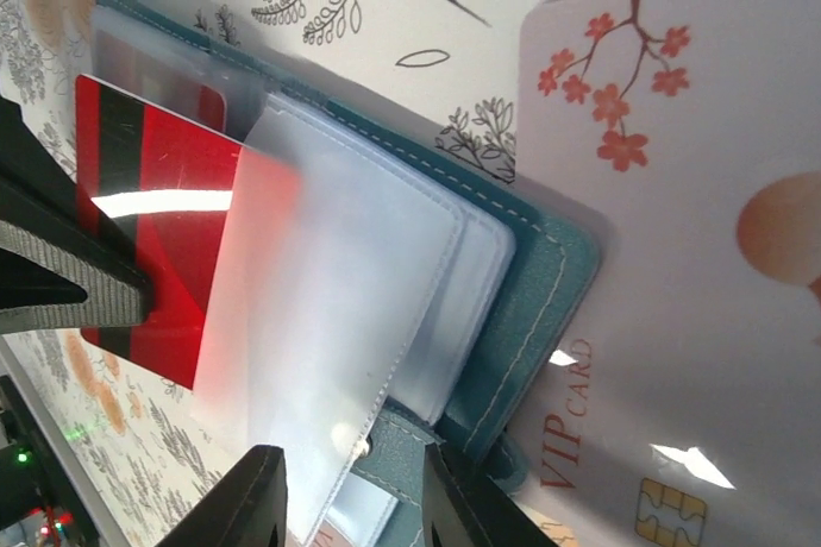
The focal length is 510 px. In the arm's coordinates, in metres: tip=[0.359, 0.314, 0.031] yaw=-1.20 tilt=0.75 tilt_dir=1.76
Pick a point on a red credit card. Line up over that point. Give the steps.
Red credit card: at (157, 163)
Going straight down, the gripper lands at: (401, 443)
Gap right in the picture ≈ -0.059 m
Gap up in the picture ≈ 0.054 m
Picture right, in the arm's axes = (cos(yaw), sin(yaw)) = (cos(-1.20), sin(-1.20)) = (0.362, -0.932)
Picture up, in the arm's axes = (-sin(yaw), cos(yaw)) = (0.932, 0.362)
Move = gap right · picture right + gap up · picture up = -0.059 · (0.362, -0.932) + 0.054 · (0.932, 0.362) = (0.029, 0.075) m
Target = tip + move = (0.359, 0.314) + (0.029, 0.075) = (0.388, 0.389) m
Length of the move = √(0.029² + 0.075²) = 0.080 m
Lined up before the move (within 0.02 m)? 0.080 ≥ 0.02, so no
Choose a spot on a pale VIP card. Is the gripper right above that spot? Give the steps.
Pale VIP card: at (687, 95)
Going straight down, the gripper lands at: (401, 443)
Gap right in the picture ≈ 0.038 m
Gap up in the picture ≈ 0.065 m
Picture right, in the arm's axes = (cos(yaw), sin(yaw)) = (cos(-1.20), sin(-1.20)) = (0.362, -0.932)
Picture up, in the arm's axes = (-sin(yaw), cos(yaw)) = (0.932, 0.362)
Move = gap right · picture right + gap up · picture up = 0.038 · (0.362, -0.932) + 0.065 · (0.932, 0.362) = (0.074, -0.012) m
Target = tip + move = (0.359, 0.314) + (0.074, -0.012) = (0.433, 0.302) m
Length of the move = √(0.074² + (-0.012)²) = 0.075 m
Lined up (within 0.02 m)? 0.075 ≥ 0.02, so no
